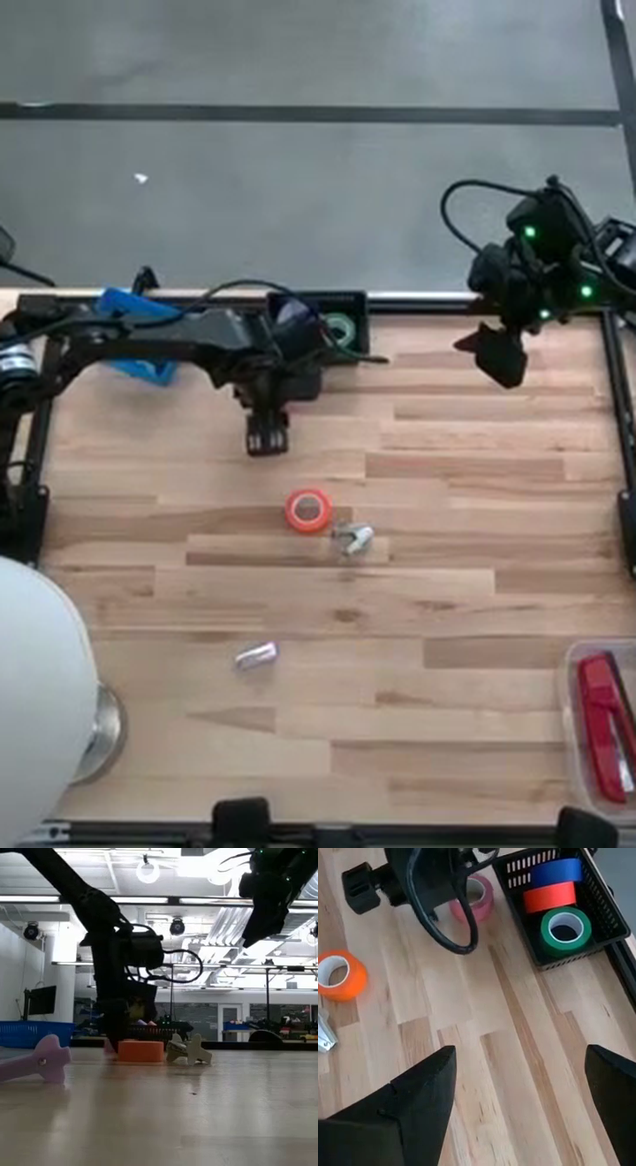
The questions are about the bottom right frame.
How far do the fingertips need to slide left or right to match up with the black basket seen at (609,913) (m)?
0.119 m to the right

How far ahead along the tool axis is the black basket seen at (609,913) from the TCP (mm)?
251 mm

